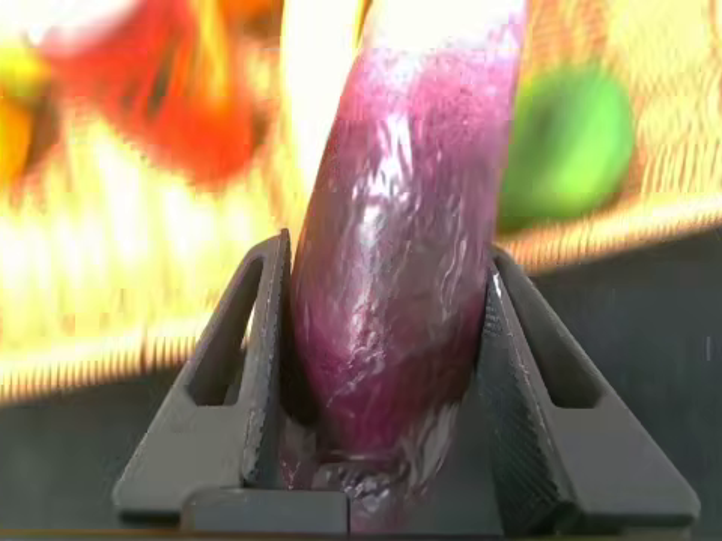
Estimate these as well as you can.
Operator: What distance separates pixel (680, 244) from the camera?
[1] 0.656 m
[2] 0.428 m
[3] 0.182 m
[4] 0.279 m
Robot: 4
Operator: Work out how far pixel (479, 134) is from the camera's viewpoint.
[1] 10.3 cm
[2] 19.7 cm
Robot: 1
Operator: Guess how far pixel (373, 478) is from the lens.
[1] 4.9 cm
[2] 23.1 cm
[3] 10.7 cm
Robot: 3
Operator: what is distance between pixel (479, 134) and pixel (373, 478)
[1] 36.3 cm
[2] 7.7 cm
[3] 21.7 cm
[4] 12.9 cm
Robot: 2
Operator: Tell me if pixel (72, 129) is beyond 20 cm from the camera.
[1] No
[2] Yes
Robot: 2
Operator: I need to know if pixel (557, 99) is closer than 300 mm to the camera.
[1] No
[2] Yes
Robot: 2
